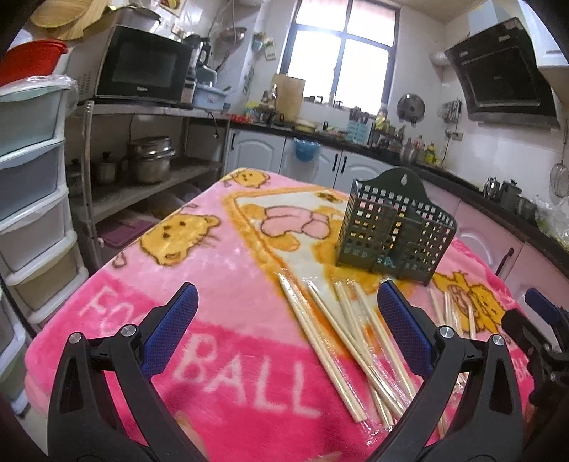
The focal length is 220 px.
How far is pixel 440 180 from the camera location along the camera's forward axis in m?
0.815

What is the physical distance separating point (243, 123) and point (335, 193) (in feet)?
3.524

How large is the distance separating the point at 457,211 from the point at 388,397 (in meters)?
0.857

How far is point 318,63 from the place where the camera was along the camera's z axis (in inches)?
68.64

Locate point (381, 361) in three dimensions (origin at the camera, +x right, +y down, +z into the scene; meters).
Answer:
(0.094, 0.131, 0.168)

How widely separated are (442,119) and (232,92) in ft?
6.372

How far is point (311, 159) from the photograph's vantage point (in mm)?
1448

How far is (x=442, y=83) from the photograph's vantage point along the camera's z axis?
1441 mm

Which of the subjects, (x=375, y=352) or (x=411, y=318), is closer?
(x=411, y=318)

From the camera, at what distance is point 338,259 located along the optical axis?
320 millimetres

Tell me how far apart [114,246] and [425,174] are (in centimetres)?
141.9

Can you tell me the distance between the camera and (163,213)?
1.072m

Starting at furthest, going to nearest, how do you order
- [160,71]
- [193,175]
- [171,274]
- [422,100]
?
[422,100], [193,175], [160,71], [171,274]

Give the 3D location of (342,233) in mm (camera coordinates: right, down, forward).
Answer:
(90, 11, 330)

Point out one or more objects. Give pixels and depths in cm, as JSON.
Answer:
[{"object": "microwave", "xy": [142, 68], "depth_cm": 48.2}, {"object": "pink cartoon blanket", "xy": [221, 320], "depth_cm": 18.9}]

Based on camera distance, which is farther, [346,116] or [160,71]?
[346,116]

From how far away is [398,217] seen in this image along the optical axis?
27.6cm

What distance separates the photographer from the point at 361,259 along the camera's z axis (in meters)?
0.314
